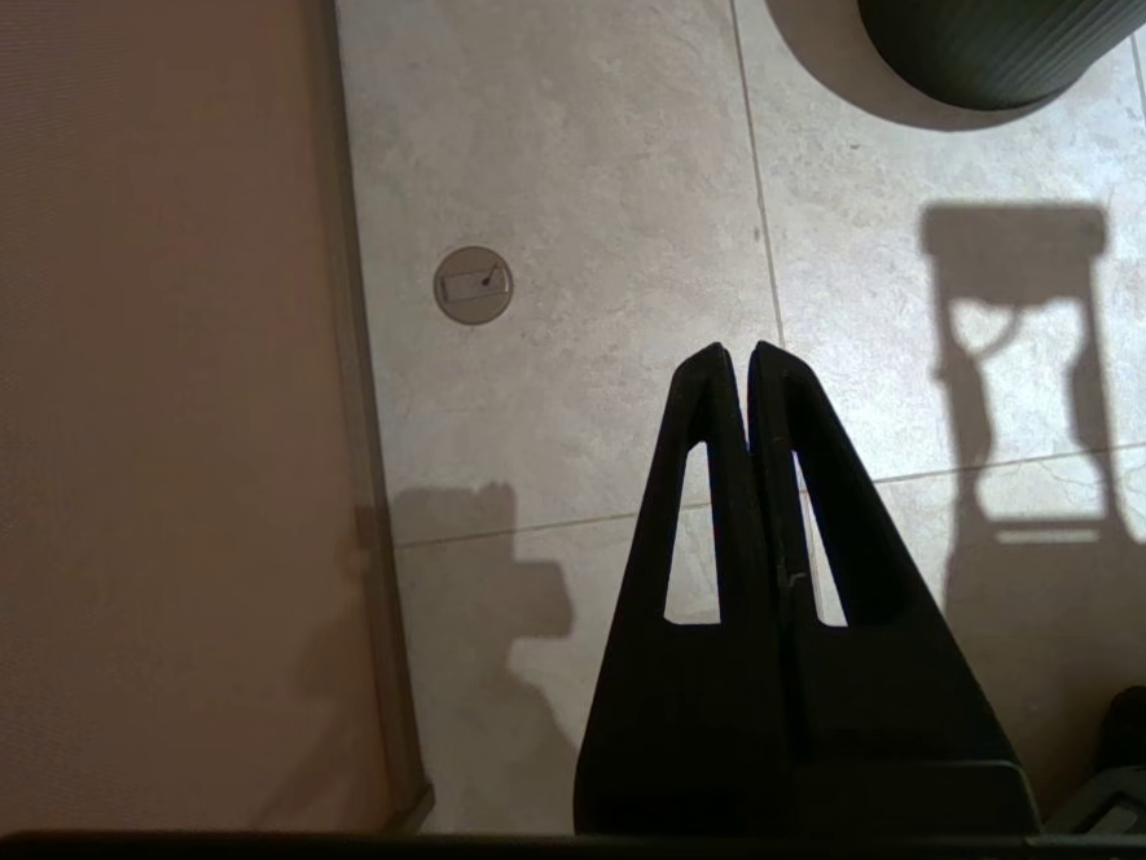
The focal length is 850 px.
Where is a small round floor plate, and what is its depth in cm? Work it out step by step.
Pixel: (471, 279)
Endpoints: (434, 285), (512, 285)
Span in the image = 512 - 434 = 78 px
Physical span: about 5.7 cm
Distance from the camera = focal length * physical span / span in the image = 850 * 5.7 / 78 = 62.1 cm
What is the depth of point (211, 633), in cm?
38.3
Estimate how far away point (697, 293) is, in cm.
63.3
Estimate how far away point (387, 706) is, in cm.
57.1
